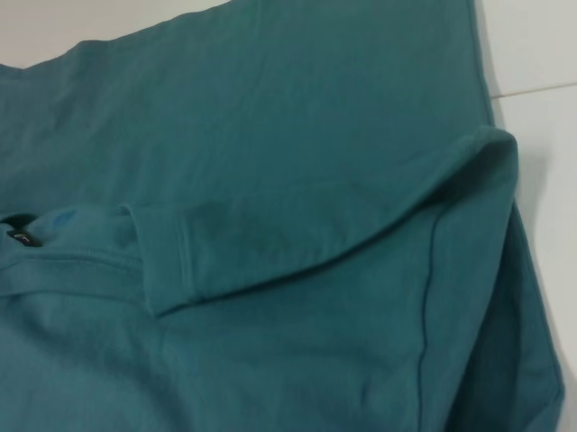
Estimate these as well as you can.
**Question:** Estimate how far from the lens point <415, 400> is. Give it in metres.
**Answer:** 0.219 m

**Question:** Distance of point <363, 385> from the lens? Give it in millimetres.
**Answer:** 228 mm

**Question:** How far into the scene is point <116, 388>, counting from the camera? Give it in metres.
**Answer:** 0.269 m

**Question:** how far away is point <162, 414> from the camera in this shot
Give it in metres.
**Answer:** 0.249 m

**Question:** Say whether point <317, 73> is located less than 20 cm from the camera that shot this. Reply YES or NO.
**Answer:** NO

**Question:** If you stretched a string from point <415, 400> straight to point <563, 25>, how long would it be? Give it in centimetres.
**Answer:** 24.5 cm

